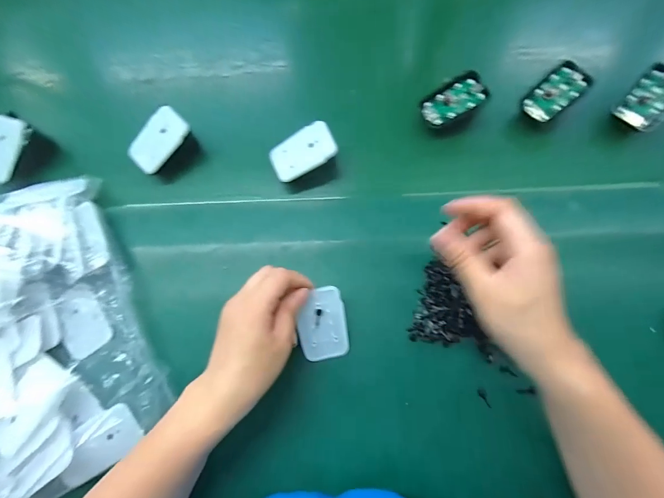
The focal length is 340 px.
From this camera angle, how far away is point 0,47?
2.351 ft

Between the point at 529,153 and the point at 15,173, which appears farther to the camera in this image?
the point at 529,153

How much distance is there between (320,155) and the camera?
1.168 ft

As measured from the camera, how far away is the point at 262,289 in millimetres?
283

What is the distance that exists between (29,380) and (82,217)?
0.155 m

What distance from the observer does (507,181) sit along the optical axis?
449 mm

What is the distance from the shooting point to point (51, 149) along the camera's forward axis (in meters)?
0.414

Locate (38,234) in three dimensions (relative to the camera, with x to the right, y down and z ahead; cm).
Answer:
(-27.5, -1.3, 32.0)

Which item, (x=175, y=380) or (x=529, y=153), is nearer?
(x=175, y=380)

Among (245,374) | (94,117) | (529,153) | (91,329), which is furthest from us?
(94,117)

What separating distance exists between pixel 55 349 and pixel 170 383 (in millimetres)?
120

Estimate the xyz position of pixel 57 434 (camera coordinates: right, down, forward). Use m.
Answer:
(-0.233, 0.157, 0.291)

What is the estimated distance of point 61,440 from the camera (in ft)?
0.953

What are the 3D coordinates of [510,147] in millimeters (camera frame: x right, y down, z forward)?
(229, -131, 437)

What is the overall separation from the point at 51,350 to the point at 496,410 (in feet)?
1.374

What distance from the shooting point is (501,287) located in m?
0.239

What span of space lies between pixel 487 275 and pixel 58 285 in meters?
0.388

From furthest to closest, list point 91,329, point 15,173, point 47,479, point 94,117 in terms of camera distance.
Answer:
point 94,117, point 15,173, point 91,329, point 47,479

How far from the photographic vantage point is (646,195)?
391 mm

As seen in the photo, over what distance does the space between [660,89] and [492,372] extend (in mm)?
358

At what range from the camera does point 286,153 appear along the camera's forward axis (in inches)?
14.35

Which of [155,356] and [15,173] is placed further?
[15,173]

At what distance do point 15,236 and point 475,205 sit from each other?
405 mm
